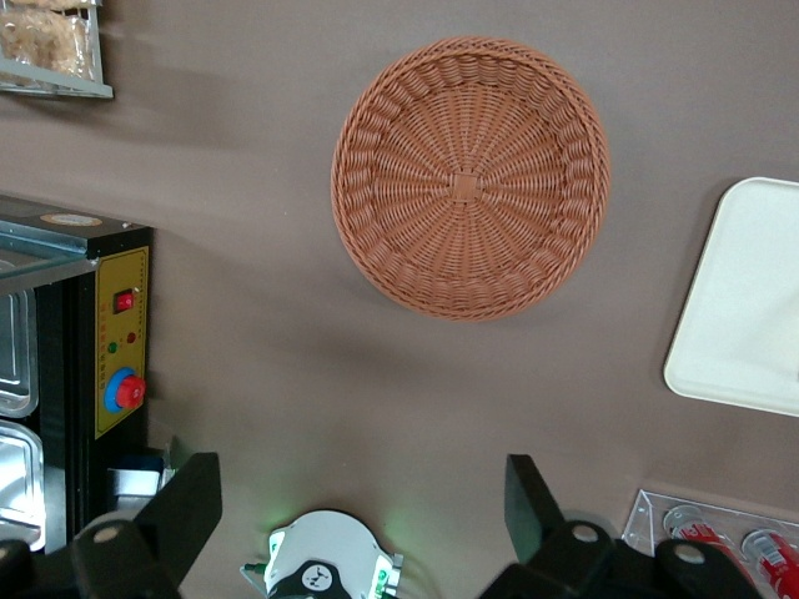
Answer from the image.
> Would a 60 cm slot accommodate the reddish-brown wicker basket seen at column 472, row 162 widthwise? (Y/N)
Y
